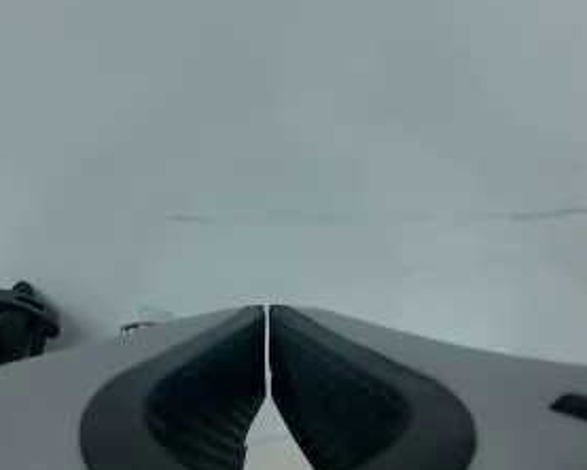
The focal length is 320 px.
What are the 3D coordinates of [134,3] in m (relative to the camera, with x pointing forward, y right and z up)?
(0.516, -0.344, 0.489)

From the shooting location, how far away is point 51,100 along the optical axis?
20.96 inches

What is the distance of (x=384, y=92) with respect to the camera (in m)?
0.607

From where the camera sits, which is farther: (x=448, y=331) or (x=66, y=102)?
(x=448, y=331)

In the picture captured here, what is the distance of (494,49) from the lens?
0.620 m

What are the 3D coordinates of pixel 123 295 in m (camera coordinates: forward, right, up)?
(0.610, -0.338, -0.135)

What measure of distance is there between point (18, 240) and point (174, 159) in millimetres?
414

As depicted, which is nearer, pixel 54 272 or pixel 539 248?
pixel 54 272

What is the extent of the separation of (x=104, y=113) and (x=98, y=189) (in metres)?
0.160

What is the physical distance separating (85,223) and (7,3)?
0.617 meters

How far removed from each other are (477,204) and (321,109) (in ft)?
1.331

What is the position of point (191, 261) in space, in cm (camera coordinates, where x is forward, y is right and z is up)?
(61.6, -19.7, -5.7)

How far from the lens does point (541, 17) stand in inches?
24.47

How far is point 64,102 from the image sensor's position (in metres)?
0.537

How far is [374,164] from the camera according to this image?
0.627 meters

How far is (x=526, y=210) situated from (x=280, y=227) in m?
0.580

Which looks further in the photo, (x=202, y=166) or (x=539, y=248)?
(x=539, y=248)

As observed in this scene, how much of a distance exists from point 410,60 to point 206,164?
19.17 inches

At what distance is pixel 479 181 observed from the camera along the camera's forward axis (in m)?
0.659

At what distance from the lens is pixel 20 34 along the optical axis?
0.493m

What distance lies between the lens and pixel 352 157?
620 millimetres
